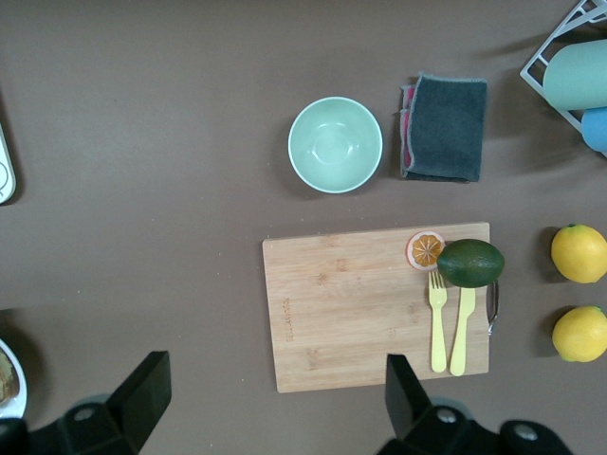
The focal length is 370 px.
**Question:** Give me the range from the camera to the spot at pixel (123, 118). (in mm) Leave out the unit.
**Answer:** 501

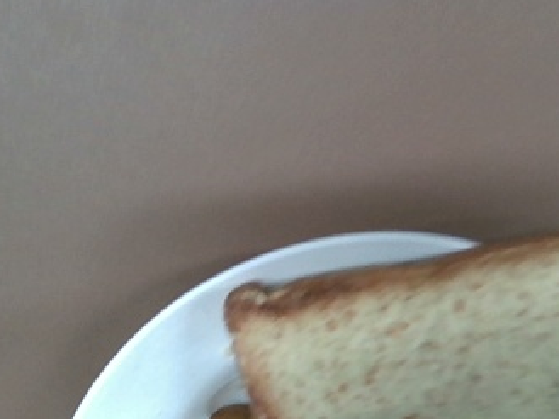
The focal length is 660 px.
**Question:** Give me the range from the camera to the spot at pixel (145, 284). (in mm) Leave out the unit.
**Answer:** 238

